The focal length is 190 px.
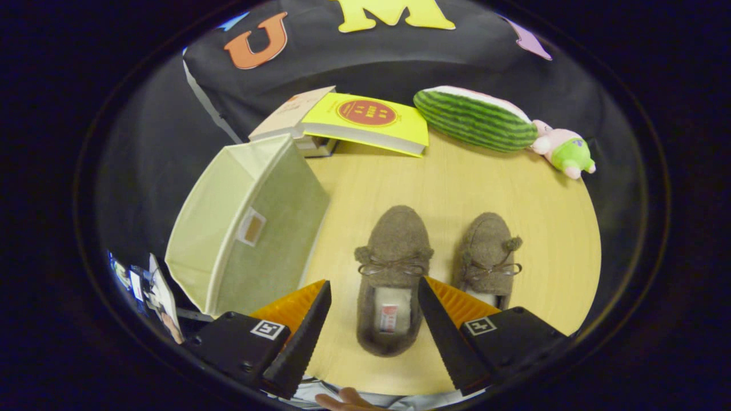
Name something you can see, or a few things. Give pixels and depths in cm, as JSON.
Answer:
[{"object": "round table", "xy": [457, 188], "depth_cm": 32.7}, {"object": "yellow book", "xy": [368, 123], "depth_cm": 36.0}, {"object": "watermelon plush", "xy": [474, 117], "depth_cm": 29.2}, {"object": "pale green fabric storage box", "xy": [245, 228], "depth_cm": 17.4}]

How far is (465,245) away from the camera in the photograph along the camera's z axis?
0.205 meters

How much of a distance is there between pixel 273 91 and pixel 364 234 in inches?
29.23

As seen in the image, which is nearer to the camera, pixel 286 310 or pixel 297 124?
pixel 286 310

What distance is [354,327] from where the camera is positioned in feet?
0.745

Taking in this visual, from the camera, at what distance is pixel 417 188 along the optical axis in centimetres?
34.4

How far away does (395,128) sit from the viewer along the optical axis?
0.365 meters

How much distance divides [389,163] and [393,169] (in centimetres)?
2.3

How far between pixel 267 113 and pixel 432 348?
39.76 inches

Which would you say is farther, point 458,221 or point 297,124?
point 297,124

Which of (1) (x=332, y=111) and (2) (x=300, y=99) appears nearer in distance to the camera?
(1) (x=332, y=111)

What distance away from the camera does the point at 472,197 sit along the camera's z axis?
1.017ft

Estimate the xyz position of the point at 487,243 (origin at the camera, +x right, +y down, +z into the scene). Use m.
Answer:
(0.138, 0.041, 0.189)

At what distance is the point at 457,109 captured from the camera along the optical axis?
0.302 meters

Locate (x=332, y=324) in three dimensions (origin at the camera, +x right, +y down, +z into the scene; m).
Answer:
(-0.058, 0.195, 0.234)

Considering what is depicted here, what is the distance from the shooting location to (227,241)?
14.7 centimetres

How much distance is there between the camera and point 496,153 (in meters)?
0.362

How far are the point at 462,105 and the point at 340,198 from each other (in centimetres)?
33.9
